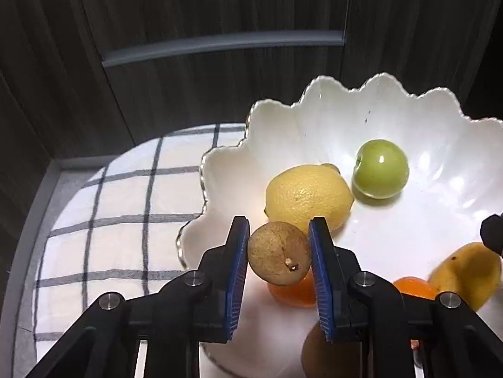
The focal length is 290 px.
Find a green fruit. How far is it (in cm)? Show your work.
Pixel: (380, 168)
Edges: (374, 202), (388, 141)
Size in the image = √((388 - 374)² + (202 - 141)²) = 63 px
Real size ≈ 5.0 cm
Distance from the camera = focal length × real size / size in the image = 290 × 5.0 / 63 = 23.0 cm
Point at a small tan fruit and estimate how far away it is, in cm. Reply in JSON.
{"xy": [279, 253], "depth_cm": 10.3}
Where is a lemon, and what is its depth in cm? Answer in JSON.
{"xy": [308, 197], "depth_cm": 18.1}
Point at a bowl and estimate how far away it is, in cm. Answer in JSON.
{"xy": [375, 96], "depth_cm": 25.8}
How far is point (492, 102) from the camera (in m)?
0.600
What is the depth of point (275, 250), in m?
0.103
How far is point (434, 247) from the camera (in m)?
0.205
